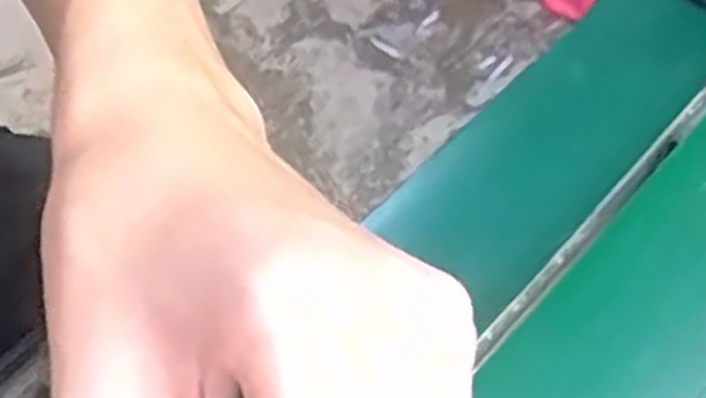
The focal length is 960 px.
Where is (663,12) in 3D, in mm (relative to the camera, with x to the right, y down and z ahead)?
(113, -67, 349)

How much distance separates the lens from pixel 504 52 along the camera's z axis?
1266mm

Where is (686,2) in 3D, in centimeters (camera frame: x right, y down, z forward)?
(12.0, -7.0, 34.6)

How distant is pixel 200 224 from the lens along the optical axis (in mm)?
166

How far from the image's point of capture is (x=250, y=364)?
0.473 ft

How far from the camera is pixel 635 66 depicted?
335mm

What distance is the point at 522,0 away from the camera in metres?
1.321

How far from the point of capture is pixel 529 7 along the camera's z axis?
1.312 metres

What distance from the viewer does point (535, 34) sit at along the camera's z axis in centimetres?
129.3

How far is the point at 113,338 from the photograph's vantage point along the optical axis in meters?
0.171

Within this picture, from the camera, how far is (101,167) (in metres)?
0.189

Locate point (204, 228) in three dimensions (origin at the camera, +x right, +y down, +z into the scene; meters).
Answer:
(-0.025, 0.005, 0.165)
